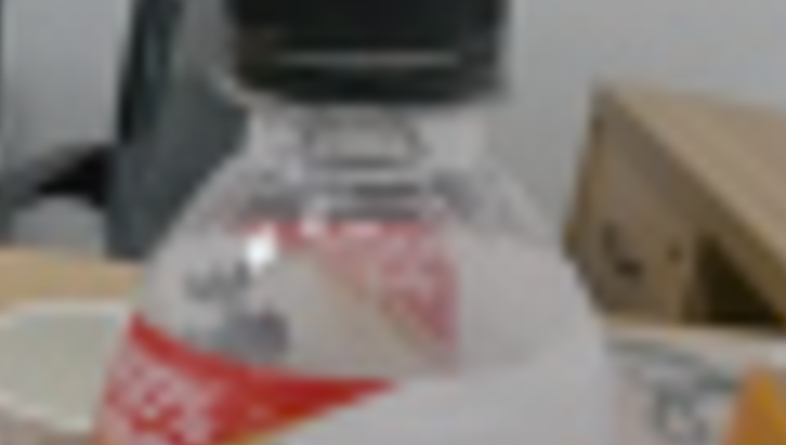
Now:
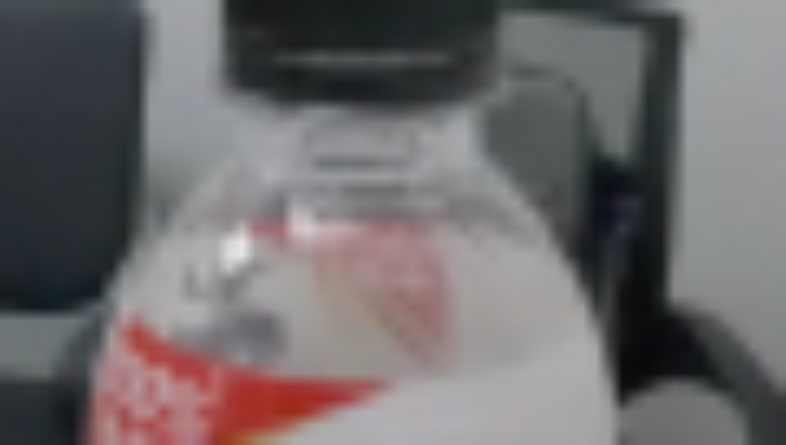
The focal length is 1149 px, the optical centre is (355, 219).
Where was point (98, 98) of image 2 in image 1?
out of view
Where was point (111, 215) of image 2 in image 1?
out of view
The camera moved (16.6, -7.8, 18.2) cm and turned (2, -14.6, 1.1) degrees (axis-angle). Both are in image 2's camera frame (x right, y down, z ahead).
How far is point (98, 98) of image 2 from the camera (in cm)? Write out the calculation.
In image 1: out of view, so can't triangulate
Estimated depth ≈ 133.3 cm
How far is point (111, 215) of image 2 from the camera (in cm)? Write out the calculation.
In image 1: out of view, so can't triangulate
Estimated depth ≈ 133.2 cm
